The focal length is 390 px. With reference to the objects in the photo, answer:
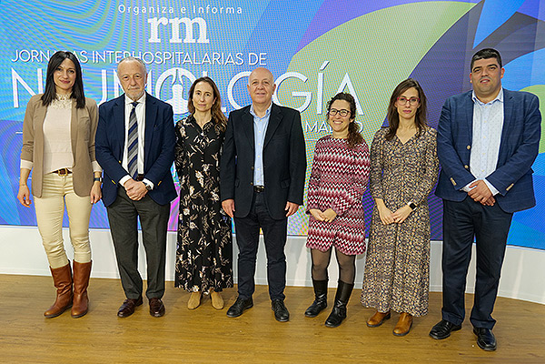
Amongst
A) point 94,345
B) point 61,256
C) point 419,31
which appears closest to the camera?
point 94,345

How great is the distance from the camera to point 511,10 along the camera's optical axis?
137 inches

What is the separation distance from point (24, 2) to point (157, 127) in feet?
7.22

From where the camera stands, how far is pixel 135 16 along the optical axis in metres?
3.69

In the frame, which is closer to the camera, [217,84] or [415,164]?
[415,164]

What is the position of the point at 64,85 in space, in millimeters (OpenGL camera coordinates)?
(-1517, 697, -2811)

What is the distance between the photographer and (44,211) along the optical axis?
113 inches

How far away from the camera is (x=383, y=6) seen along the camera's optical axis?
3.58 meters

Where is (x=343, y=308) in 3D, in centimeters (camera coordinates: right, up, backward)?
(55, -97, -296)

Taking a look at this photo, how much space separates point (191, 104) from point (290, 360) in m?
1.96

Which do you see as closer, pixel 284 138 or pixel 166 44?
pixel 284 138

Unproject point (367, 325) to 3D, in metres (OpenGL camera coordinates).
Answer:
(0.72, -1.08, -2.93)

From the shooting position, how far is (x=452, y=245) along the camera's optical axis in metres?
2.72

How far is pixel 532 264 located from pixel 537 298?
30cm

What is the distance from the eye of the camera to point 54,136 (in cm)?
282

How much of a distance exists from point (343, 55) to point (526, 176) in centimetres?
188

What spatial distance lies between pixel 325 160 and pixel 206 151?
896 mm

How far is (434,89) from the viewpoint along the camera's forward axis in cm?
364

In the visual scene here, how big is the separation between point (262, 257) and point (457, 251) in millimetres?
1764

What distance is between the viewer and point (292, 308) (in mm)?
3217

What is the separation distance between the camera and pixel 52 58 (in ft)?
9.08

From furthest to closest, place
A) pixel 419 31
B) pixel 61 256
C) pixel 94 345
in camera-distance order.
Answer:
pixel 419 31, pixel 61 256, pixel 94 345

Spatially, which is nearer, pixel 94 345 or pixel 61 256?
pixel 94 345
